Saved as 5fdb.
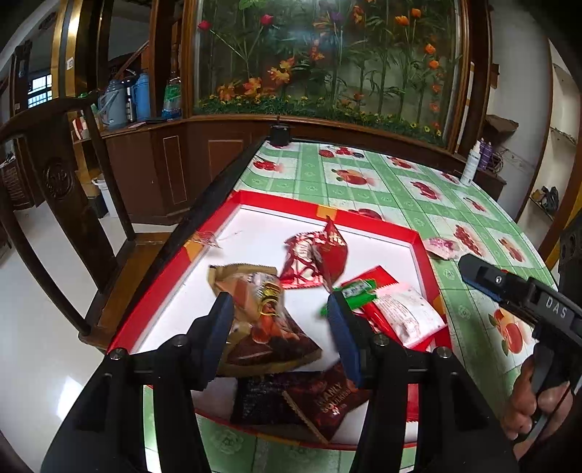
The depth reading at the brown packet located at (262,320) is 138 mm.
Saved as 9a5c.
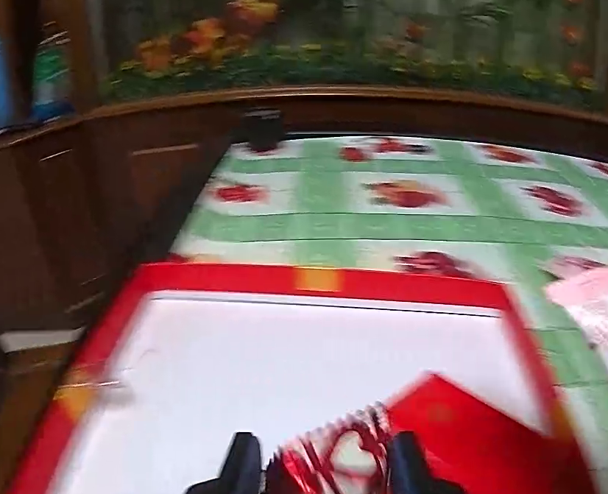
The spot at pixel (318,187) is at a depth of 534 mm.
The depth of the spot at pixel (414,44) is 1312 mm.
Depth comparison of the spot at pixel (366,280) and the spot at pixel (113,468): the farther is the spot at pixel (366,280).
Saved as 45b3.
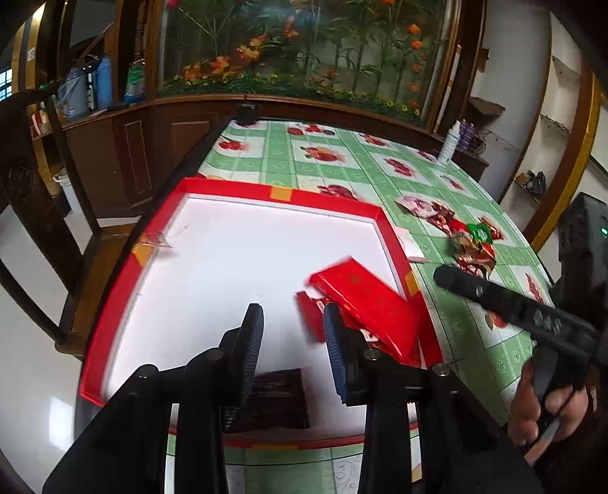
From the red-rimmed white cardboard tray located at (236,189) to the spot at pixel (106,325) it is 211 mm.
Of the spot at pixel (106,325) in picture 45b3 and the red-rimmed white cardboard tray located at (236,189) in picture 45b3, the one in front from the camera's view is the spot at pixel (106,325) in picture 45b3.
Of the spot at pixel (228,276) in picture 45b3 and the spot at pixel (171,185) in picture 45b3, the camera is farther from the spot at pixel (171,185) in picture 45b3.
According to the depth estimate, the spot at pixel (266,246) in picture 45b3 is 236 mm from the camera.
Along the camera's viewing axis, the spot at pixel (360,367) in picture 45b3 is 71 mm out.
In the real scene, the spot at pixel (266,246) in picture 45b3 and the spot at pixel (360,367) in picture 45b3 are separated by 178 mm, point to point.
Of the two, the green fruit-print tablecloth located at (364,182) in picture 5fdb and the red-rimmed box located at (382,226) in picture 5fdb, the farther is the green fruit-print tablecloth.
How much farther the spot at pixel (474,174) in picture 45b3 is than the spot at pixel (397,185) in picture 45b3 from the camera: 907 mm.
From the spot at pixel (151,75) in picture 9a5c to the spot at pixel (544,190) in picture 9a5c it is 1194 mm.
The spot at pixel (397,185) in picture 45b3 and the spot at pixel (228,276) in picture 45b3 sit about 383 mm from each other.
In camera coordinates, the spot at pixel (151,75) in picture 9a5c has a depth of 1308 mm.
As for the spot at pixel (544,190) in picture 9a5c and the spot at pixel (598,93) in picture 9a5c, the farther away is the spot at pixel (598,93) in picture 9a5c.
